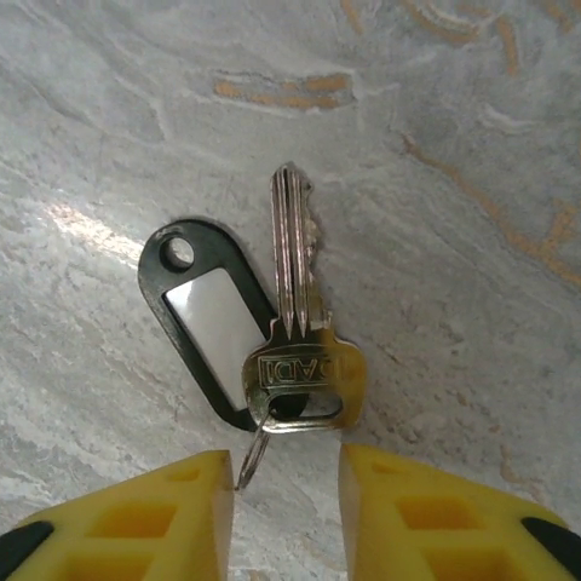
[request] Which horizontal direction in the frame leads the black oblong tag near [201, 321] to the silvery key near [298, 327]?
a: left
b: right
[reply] b
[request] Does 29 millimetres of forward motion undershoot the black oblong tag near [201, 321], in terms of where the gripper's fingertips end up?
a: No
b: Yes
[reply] a
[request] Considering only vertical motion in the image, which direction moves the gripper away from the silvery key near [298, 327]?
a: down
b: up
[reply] a
